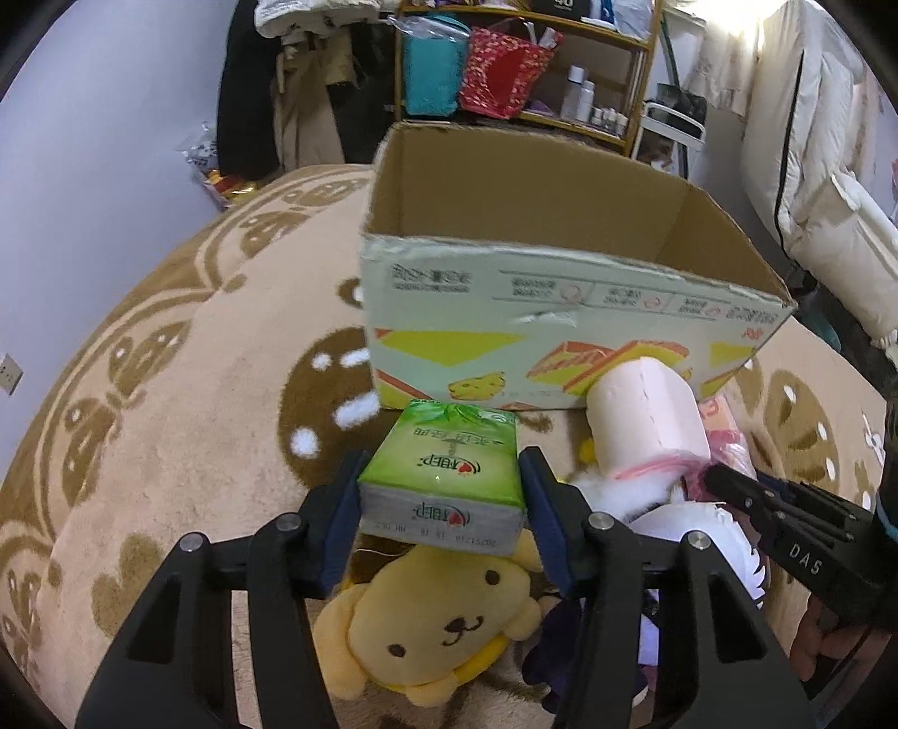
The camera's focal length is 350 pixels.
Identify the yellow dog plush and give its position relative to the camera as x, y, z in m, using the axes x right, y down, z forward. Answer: (-0.004, 0.094, 0.104)
